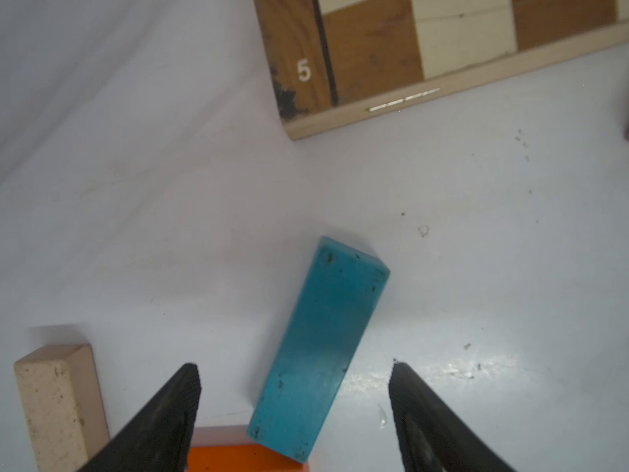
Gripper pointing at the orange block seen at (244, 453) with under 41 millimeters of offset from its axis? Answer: no
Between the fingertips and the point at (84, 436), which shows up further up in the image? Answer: In the image, the fingertips appear further up.
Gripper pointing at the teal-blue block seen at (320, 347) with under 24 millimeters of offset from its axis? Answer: yes
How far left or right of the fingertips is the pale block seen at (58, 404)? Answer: 11.3 centimeters left, more or less.
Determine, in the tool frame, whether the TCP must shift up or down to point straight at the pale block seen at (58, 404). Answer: It's down in the gripper's frame.
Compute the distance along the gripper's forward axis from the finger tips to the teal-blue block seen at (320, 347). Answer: Still 1.5 centimeters.
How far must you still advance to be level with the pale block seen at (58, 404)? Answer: It's 1.5 centimeters.
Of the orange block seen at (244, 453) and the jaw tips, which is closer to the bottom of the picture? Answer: The orange block seen at (244, 453) is closer to the bottom edge than the jaw tips.
